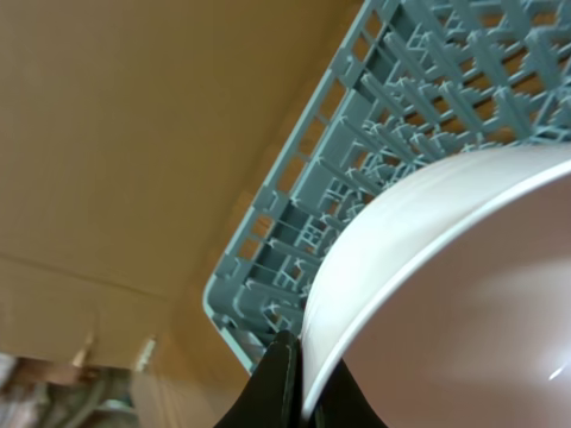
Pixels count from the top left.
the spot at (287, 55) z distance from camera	664 mm
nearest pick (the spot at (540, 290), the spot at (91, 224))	the spot at (540, 290)
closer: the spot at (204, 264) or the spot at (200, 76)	the spot at (200, 76)
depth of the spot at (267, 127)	688 mm
